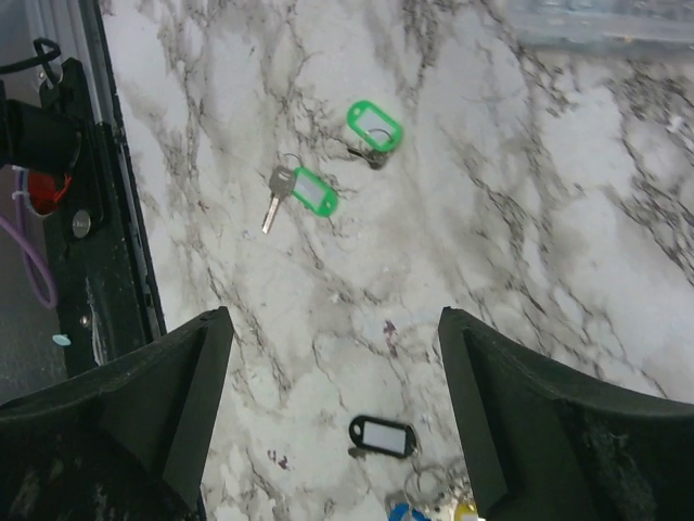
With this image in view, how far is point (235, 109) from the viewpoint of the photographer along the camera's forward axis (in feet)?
1.18

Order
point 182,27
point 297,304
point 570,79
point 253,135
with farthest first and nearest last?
point 182,27 > point 253,135 > point 297,304 > point 570,79

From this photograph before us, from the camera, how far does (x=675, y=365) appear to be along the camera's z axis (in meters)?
0.21

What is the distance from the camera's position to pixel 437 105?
27.9cm

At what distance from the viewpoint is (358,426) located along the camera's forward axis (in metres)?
0.29

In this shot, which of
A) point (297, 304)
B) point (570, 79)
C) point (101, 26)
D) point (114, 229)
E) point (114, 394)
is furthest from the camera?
point (101, 26)

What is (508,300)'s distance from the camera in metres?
0.25

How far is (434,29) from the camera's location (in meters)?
0.28

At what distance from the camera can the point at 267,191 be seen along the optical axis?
1.114 ft

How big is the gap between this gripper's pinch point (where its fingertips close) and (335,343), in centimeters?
16.0

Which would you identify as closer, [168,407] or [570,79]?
[168,407]

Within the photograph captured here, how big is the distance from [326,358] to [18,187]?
1.500ft

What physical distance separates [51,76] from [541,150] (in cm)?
52.5

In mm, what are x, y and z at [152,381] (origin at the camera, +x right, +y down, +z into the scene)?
(-42, 25, 90)

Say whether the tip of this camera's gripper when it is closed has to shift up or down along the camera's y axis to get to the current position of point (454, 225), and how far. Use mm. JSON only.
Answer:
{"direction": "up", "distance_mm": 44}

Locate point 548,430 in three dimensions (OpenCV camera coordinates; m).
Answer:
(0.032, 0.027, 0.067)

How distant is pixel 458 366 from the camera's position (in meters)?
0.12

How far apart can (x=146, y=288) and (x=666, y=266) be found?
0.41 meters

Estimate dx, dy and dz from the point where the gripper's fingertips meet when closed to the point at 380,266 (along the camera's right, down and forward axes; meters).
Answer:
(0.026, -0.018, 0.143)

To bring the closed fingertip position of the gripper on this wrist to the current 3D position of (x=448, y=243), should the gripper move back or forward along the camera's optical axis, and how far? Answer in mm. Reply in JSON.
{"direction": "forward", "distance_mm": 122}

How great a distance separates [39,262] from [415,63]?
1.513ft

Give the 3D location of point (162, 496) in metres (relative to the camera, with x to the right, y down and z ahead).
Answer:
(-0.042, 0.052, 0.094)

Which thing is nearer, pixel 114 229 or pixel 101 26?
pixel 114 229

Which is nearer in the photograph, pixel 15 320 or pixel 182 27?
pixel 182 27

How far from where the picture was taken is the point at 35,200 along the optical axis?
489 millimetres

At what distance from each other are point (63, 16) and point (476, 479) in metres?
0.63

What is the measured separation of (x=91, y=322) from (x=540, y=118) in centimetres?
44.3
